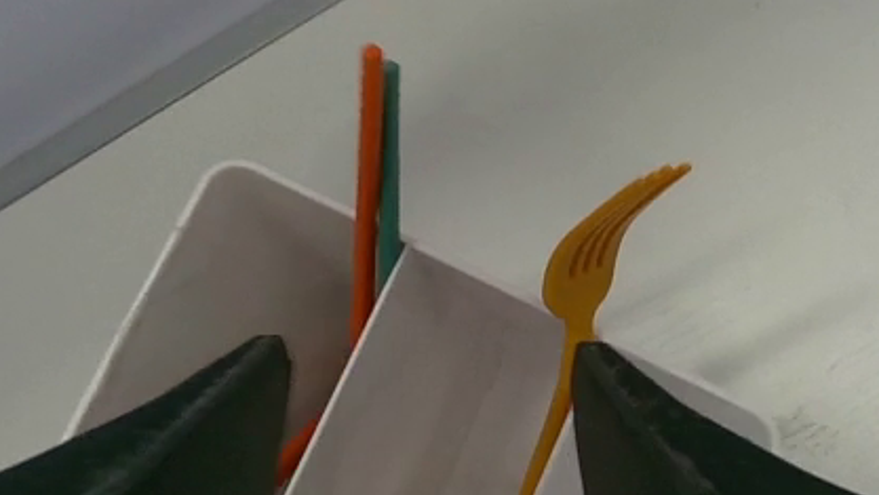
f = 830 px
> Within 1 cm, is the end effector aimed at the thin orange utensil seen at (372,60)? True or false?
false
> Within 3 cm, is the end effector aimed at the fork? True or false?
false
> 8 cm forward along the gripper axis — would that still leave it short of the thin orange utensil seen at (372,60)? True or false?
false
